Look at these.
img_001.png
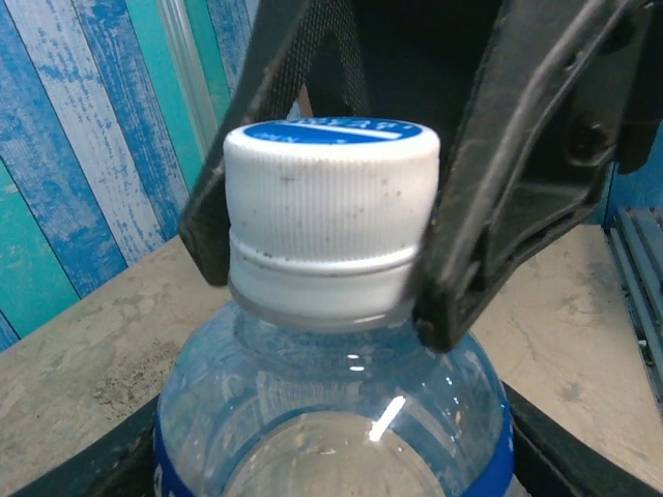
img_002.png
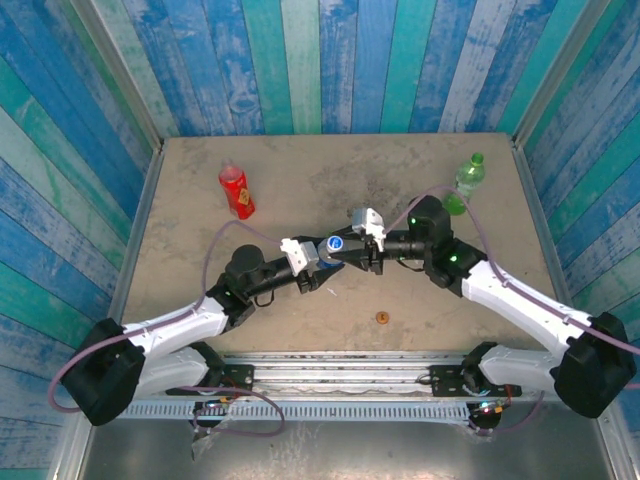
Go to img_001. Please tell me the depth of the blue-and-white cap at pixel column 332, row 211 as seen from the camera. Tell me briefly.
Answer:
Looks like 1.8 inches.
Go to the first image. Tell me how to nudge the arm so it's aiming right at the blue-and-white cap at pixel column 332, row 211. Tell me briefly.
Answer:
Roughly 0.0 inches to the left and 2.2 inches up.
